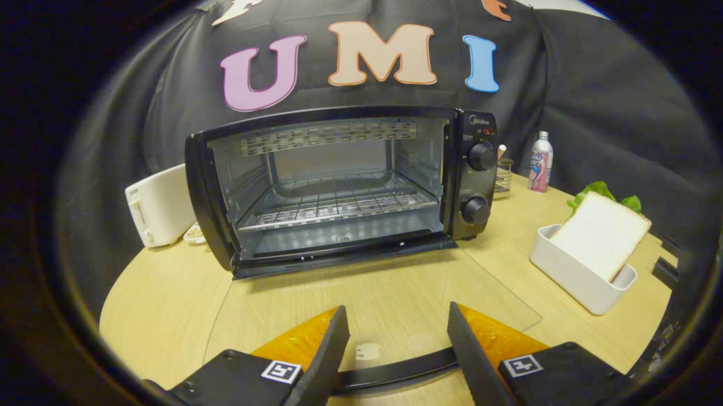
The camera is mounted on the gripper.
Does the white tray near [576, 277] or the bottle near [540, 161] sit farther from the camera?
the bottle
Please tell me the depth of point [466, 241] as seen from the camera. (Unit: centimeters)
about 30.0 centimeters
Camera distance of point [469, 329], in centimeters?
about 9.0 centimeters
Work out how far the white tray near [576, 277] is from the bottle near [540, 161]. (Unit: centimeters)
about 49.1 centimeters
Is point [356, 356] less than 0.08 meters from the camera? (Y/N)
N
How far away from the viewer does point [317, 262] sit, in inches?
about 9.3 inches
